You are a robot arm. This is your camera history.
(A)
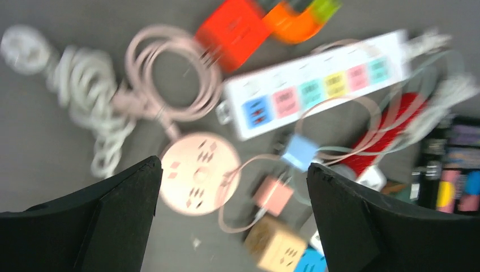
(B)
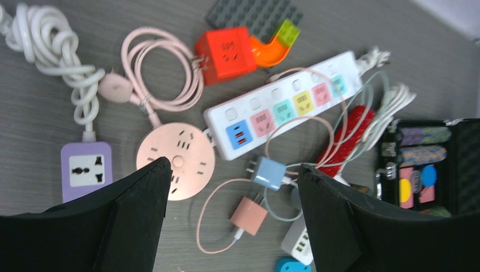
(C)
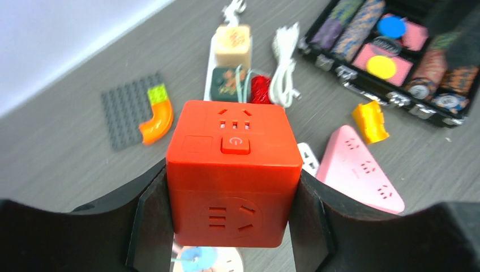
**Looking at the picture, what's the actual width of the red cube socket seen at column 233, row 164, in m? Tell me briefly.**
0.056 meters

